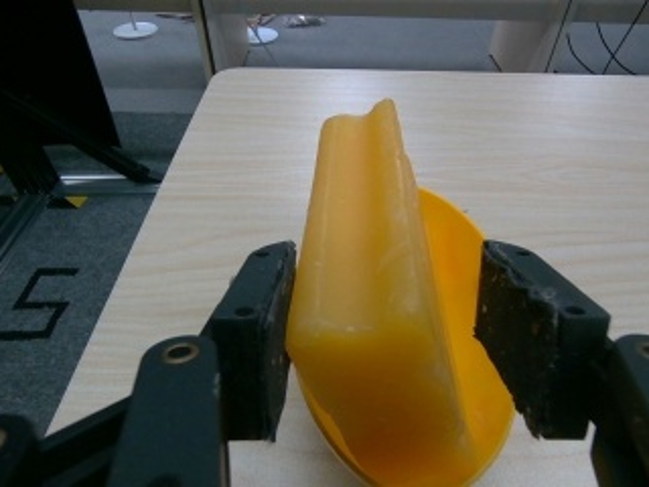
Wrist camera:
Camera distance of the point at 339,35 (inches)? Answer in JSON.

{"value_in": 91}

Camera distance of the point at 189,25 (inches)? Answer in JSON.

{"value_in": 91}

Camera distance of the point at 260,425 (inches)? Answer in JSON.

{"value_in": 3}

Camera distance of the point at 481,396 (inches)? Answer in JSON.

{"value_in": 5}

